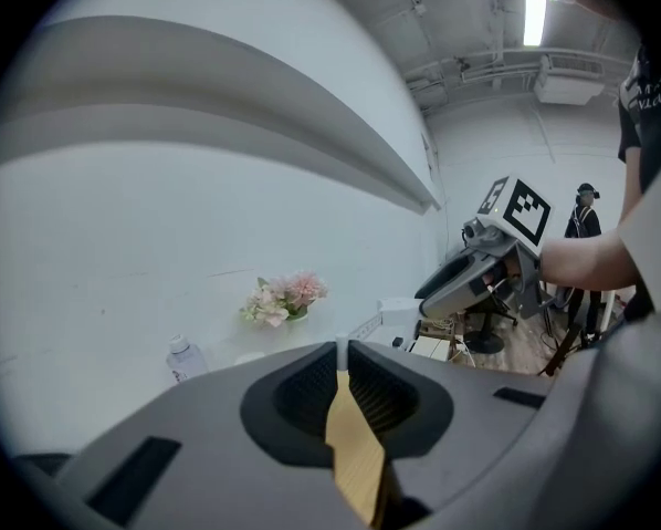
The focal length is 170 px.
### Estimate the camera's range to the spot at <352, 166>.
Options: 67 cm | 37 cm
67 cm

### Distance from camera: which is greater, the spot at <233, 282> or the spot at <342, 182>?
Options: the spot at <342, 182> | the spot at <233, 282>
the spot at <342, 182>

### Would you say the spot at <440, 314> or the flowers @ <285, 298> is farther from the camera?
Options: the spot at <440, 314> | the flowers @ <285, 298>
the flowers @ <285, 298>

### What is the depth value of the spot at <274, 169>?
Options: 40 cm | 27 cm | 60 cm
40 cm

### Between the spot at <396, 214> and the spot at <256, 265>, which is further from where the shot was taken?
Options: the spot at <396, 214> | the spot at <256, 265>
the spot at <396, 214>

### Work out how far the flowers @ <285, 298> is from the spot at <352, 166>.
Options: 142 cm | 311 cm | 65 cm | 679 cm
65 cm

